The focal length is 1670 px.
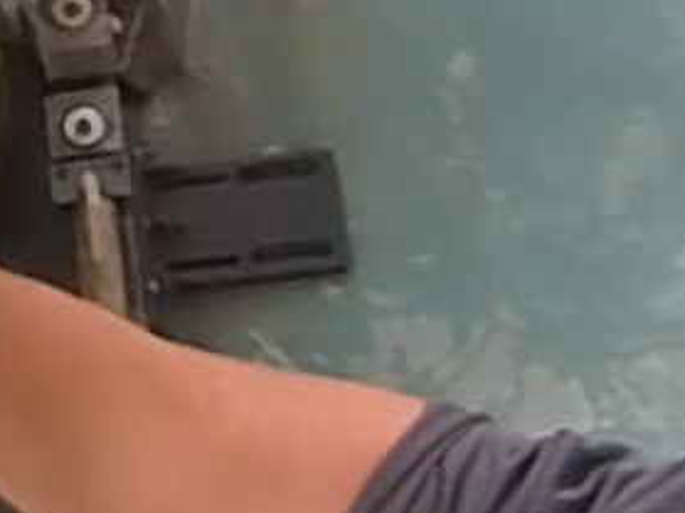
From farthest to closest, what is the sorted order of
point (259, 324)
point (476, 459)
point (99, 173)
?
point (259, 324), point (99, 173), point (476, 459)

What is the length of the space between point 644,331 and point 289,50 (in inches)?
18.40

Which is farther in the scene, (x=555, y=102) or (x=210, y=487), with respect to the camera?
(x=555, y=102)

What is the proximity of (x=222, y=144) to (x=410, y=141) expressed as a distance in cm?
19.9

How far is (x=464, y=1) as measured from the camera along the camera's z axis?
5.975 feet

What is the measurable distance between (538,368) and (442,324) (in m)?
0.103

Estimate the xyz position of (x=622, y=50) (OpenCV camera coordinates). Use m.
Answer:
(0.293, -0.217, 1.805)

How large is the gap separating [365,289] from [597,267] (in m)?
0.233

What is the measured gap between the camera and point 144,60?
169.3 centimetres

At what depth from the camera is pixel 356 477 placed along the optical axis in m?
0.483

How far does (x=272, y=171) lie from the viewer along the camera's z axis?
168.6 centimetres

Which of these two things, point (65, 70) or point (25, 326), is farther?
point (65, 70)

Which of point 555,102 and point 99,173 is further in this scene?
point 555,102

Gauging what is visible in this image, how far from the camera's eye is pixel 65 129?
146.1 centimetres

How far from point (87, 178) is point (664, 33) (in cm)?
68.8

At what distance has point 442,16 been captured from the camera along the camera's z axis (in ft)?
5.958

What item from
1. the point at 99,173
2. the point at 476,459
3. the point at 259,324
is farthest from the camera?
the point at 259,324

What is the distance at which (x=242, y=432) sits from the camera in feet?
1.613

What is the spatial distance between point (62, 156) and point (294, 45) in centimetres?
40.3

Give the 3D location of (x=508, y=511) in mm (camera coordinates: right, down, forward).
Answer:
(46, 71, 470)

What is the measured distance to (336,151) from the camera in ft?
5.735

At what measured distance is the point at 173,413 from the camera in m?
0.495

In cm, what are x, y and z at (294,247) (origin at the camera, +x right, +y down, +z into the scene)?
(-4.9, -0.9, 170.0)
